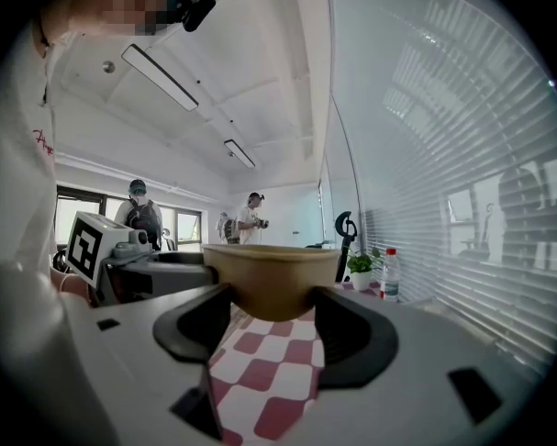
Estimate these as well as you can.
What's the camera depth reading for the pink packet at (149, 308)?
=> There isn't a pink packet in this view.
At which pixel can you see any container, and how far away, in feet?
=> (274, 278), 0.3 feet
